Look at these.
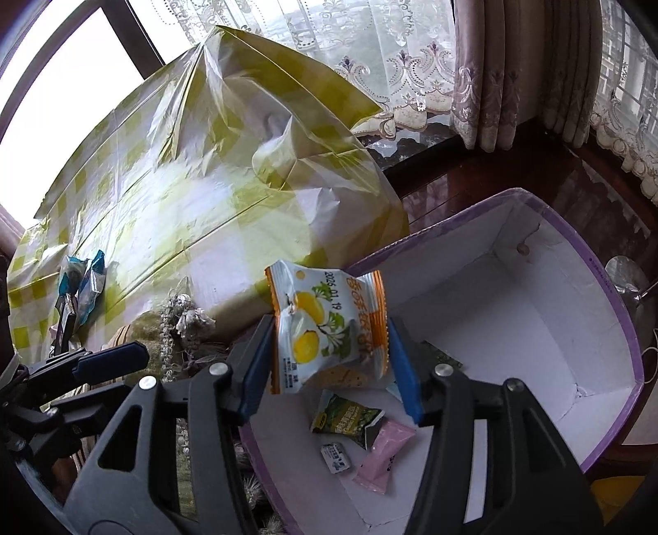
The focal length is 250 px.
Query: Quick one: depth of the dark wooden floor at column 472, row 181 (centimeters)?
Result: ~92.3 centimetres
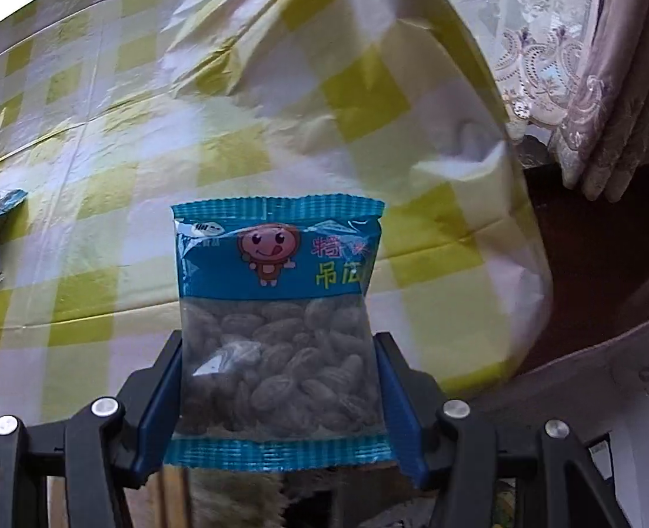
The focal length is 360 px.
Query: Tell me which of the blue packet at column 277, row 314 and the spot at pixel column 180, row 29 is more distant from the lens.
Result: The spot at pixel column 180, row 29
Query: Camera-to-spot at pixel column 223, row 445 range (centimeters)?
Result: ~9.3 centimetres
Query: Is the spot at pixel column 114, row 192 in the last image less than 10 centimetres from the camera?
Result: No
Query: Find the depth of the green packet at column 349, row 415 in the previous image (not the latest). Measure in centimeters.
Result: ~21.7 centimetres
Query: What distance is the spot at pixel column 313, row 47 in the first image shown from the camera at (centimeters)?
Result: ~51.9 centimetres
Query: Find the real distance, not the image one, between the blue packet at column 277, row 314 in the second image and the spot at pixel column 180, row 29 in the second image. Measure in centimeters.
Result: ~40.8 centimetres
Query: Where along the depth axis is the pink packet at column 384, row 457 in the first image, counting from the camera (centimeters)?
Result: ~18.6 centimetres
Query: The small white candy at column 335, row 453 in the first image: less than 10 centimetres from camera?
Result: No
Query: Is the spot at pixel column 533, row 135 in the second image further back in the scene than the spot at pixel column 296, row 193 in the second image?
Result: Yes
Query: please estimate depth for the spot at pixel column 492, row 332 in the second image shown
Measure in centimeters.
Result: ~17.6 centimetres
